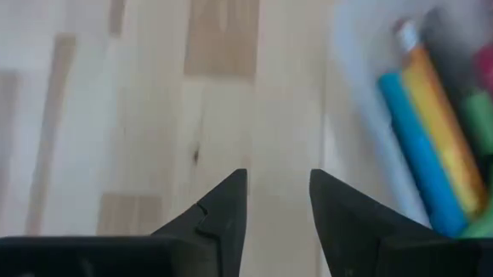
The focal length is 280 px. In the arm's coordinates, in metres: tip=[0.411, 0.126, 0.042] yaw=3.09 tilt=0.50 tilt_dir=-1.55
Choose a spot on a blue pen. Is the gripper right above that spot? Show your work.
Blue pen: pixel (444, 210)
Where the gripper would land: (274, 177)
Error right in the image ~ 0.093 m
Error up in the image ~ -0.018 m
Image right, in the arm's axes = (cos(yaw), sin(yaw)) = (cos(3.09), sin(3.09)) = (-0.999, 0.052)
Image up, in the arm's axes = (-sin(yaw), cos(yaw)) = (-0.052, -0.999)
Move = error right * image right + error up * image up = 0.093 * (-0.999, 0.052) + (-0.018) * (-0.052, -0.999) = (-0.092, 0.023) m
Target = tip + move = (0.411, 0.126) + (-0.092, 0.023) = (0.319, 0.149) m
Distance to move = sqrt((-0.092)**2 + 0.023**2) = 0.095 m
Lined up (within 0.02 m)? 0.095 >= 0.02, so no
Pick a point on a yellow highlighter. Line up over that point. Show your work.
Yellow highlighter: pixel (421, 81)
Where the gripper would land: (274, 177)
Error right in the image ~ 0.089 m
Error up in the image ~ 0.058 m
Image right, in the arm's axes = (cos(yaw), sin(yaw)) = (cos(3.09), sin(3.09)) = (-0.999, 0.052)
Image up, in the arm's axes = (-sin(yaw), cos(yaw)) = (-0.052, -0.999)
Move = error right * image right + error up * image up = 0.089 * (-0.999, 0.052) + 0.058 * (-0.052, -0.999) = (-0.092, -0.053) m
Target = tip + move = (0.411, 0.126) + (-0.092, -0.053) = (0.319, 0.073) m
Distance to move = sqrt((-0.092)**2 + (-0.053)**2) = 0.106 m
Lined up to begin with (within 0.02 m)? 0.106 >= 0.02, so no
